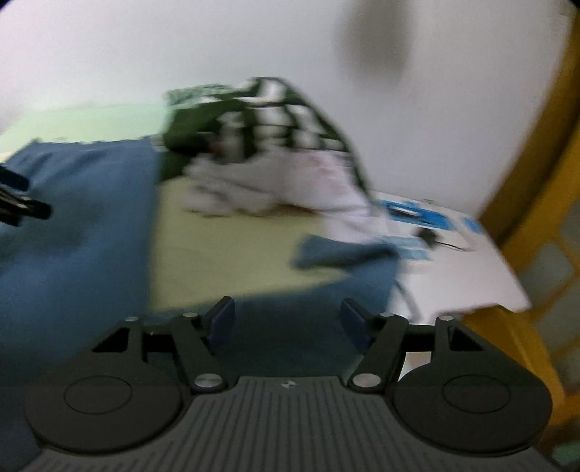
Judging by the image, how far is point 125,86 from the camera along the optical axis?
47.5 centimetres

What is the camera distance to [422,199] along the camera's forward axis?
87.4cm

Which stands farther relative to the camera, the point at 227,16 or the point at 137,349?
the point at 227,16

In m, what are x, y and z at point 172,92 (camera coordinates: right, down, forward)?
(-0.253, -0.307, 0.482)

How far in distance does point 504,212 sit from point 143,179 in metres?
1.386

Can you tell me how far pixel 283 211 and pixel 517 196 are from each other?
1.213m

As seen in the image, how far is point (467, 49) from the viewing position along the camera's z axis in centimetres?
50.4

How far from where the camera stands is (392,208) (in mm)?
734

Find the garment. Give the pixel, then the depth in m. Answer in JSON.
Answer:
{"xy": [73, 224], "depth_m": 0.217}

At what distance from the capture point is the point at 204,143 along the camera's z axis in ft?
1.118

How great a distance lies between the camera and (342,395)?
0.052 m

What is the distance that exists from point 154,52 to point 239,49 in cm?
19.6

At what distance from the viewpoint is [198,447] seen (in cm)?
3.5

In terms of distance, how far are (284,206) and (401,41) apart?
542mm

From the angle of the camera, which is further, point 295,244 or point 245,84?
point 245,84

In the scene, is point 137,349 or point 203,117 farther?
point 203,117

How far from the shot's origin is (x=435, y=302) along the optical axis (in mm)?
501

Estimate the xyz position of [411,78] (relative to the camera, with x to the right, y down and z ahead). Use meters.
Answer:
(0.324, -0.413, 0.575)
